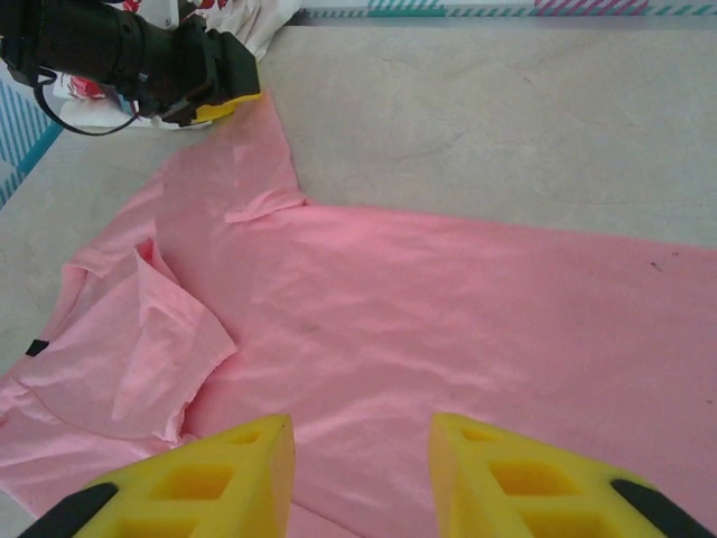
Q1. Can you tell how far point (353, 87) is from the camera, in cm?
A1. Approx. 41.4 cm.

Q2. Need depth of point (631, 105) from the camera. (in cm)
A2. Approx. 30.3 cm.

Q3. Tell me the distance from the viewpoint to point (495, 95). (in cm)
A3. Approx. 35.0 cm.

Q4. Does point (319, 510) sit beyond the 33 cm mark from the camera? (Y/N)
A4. N.

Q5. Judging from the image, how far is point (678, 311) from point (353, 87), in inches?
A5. Approx. 12.5 in.

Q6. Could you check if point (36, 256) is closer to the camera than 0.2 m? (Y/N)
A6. N.

